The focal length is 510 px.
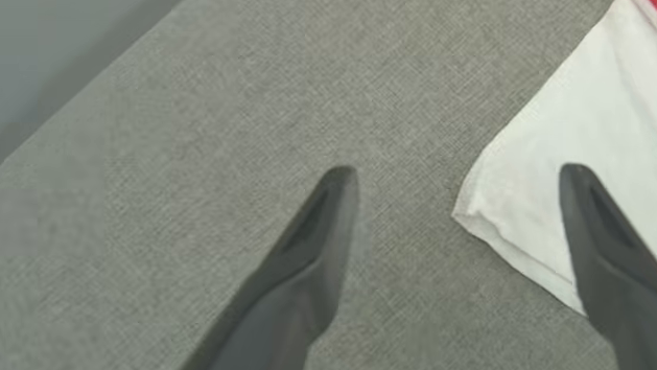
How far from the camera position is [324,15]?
0.793 ft

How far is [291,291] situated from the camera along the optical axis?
0.079 meters

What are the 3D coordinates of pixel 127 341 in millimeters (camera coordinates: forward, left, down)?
(237, 81, 64)

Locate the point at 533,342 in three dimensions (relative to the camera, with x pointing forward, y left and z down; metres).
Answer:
(0.184, -0.076, 0.060)

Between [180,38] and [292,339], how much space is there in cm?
22.6

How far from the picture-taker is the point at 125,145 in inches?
10.31

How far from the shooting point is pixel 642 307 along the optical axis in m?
0.065

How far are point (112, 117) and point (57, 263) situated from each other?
7.1 cm

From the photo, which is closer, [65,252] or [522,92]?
[522,92]

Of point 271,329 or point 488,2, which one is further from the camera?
point 488,2

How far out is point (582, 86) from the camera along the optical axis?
7.52 inches

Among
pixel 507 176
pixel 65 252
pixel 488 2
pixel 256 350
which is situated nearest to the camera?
pixel 256 350

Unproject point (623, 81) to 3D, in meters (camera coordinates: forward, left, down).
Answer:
(0.186, -0.119, -0.042)

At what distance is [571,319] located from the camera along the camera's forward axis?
0.181 m

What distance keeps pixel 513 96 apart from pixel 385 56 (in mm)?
60

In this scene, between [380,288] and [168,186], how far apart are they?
0.353ft

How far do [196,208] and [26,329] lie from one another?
93 mm

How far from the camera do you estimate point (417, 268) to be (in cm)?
20.2

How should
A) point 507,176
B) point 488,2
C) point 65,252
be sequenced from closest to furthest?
point 507,176 < point 488,2 < point 65,252

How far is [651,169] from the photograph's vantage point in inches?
7.00

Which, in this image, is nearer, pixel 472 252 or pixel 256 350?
pixel 256 350

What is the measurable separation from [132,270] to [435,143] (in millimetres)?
142

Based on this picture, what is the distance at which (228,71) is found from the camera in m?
0.253
